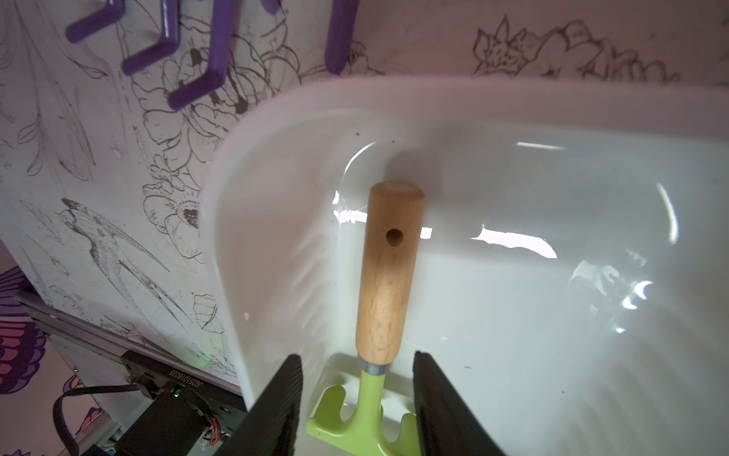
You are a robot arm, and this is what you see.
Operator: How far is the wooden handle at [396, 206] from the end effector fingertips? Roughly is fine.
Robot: Approximately 2 in
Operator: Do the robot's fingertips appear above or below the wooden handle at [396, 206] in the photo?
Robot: Below
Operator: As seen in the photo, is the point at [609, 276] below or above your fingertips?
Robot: Above
